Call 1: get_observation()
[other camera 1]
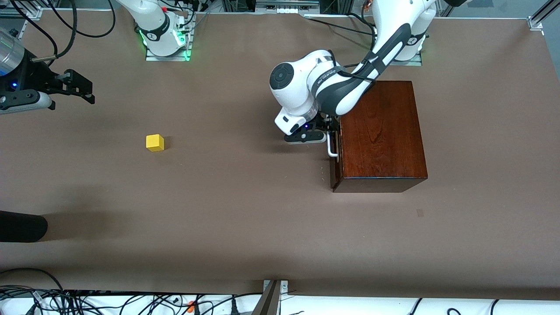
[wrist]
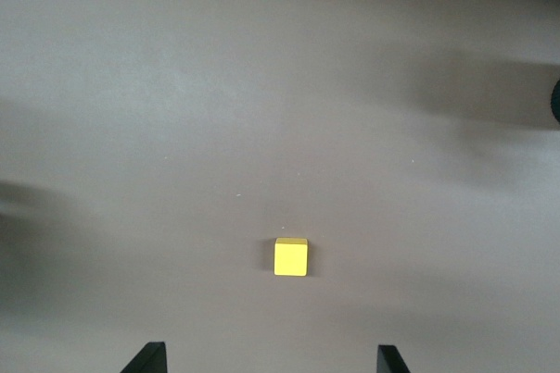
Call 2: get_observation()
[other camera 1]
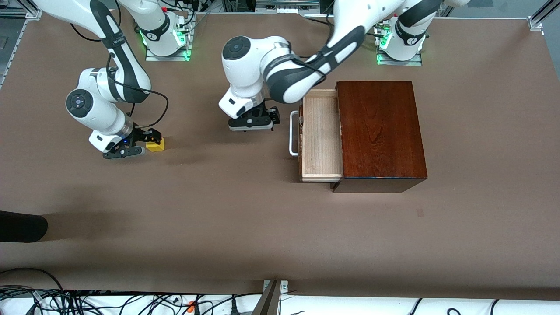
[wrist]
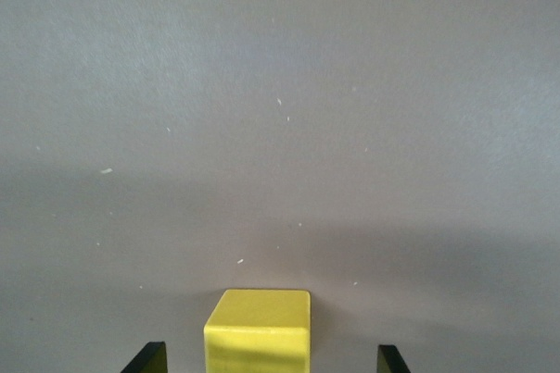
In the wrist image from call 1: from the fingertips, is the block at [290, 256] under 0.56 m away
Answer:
yes
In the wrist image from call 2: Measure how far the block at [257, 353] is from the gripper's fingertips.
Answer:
Close to 0.009 m.
